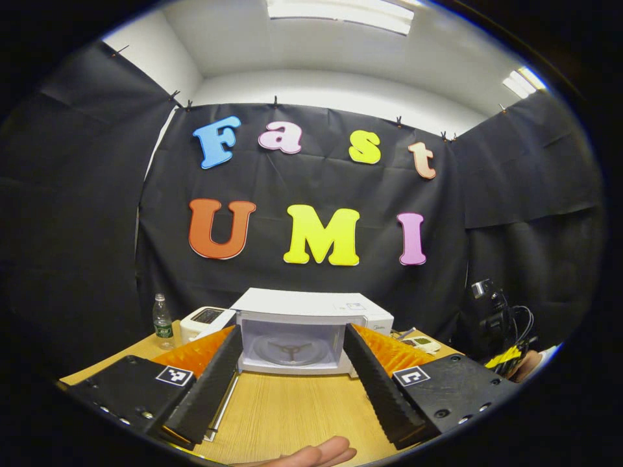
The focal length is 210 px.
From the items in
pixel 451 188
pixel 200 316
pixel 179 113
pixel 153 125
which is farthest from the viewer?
pixel 451 188

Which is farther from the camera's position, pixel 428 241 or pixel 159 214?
pixel 428 241

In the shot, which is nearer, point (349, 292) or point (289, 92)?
point (349, 292)

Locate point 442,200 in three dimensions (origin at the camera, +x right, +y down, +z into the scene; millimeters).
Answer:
(744, -210, 990)

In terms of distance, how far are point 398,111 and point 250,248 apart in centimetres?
137.9

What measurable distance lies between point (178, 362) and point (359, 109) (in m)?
1.44

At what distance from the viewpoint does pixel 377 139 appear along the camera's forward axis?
3.367 feet

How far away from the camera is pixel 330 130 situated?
3.273ft

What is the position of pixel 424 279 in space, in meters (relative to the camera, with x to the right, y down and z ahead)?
(0.561, 0.253, 0.899)

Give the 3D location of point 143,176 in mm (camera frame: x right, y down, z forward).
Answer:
(-755, -299, 676)

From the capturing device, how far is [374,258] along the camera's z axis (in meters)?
0.89

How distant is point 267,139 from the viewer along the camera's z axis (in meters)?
0.93

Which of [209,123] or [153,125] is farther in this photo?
[209,123]

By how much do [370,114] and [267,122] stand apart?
2.129 feet

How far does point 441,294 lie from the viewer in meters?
0.89

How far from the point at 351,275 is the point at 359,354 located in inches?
31.20

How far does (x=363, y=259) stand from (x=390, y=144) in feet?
2.52

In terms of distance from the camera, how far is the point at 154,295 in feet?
2.29

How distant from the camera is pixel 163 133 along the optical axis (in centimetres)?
75.2

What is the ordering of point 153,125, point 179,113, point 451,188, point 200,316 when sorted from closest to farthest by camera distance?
1. point 200,316
2. point 153,125
3. point 179,113
4. point 451,188

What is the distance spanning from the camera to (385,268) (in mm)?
886

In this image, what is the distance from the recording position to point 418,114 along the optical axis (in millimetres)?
1139

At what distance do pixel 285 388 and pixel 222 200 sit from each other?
2.742 feet
